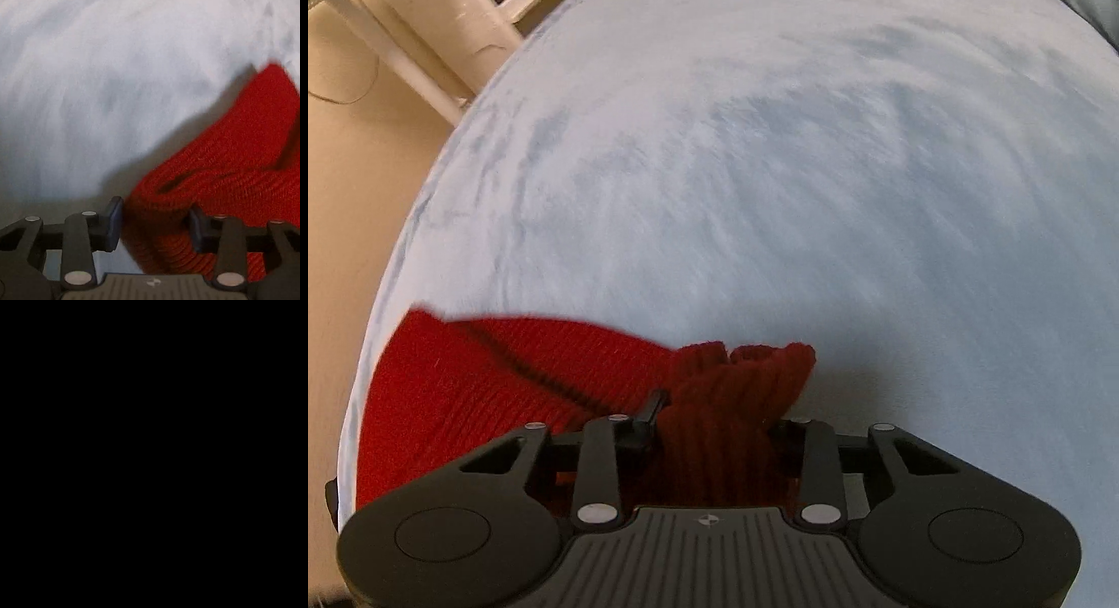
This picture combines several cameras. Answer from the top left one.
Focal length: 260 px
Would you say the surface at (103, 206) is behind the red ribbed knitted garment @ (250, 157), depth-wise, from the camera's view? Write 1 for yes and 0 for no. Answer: 0
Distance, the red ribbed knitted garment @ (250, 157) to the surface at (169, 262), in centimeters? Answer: Approx. 10.0 centimeters.
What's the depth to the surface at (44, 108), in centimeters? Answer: Approx. 14.9 centimeters.
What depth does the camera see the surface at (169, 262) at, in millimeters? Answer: Approx. 138 millimeters.
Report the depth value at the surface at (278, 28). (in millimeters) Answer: Approx. 368 millimeters.
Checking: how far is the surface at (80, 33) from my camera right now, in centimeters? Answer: Approx. 17.1 centimeters.
